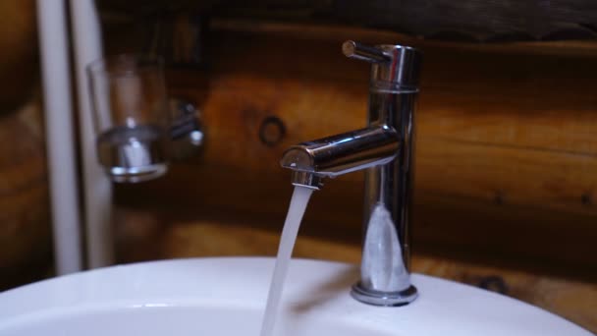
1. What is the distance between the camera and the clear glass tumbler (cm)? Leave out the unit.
91.9
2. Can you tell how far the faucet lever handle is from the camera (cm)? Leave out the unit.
67.6
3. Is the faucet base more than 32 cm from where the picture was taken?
Yep.
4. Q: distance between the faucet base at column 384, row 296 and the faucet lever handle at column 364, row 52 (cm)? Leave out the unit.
17.8
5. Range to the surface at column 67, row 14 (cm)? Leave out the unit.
96.8
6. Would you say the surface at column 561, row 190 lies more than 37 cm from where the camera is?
Yep.
